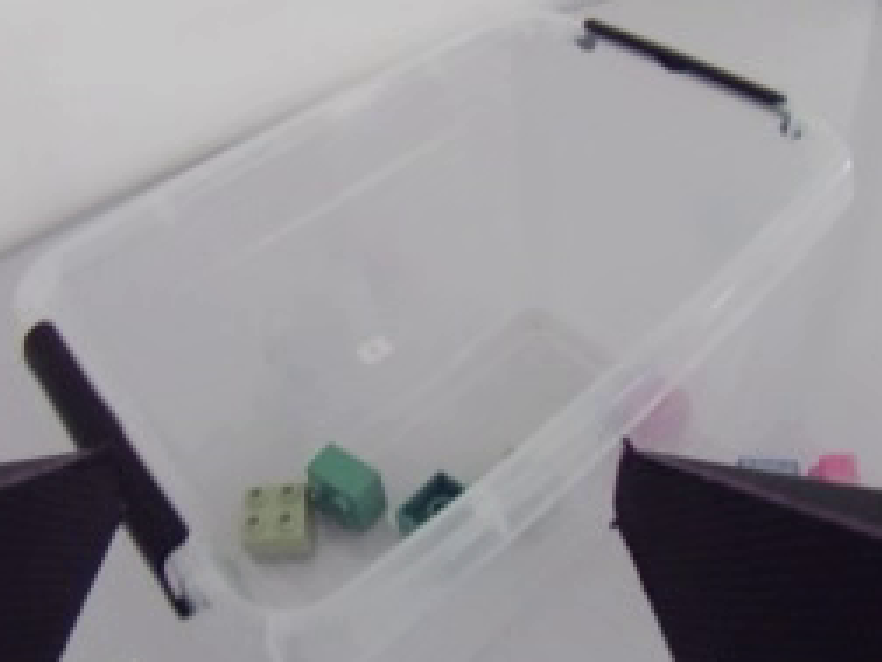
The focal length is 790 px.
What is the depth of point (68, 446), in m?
0.438
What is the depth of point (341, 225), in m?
0.357
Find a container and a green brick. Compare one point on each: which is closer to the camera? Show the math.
Container: pixel (435, 281), depth ≈ 41.2 cm
Green brick: pixel (341, 478), depth ≈ 36.0 cm
Compare the depths: 36.0 < 41.2
Closer to the camera: green brick
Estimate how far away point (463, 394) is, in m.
0.428
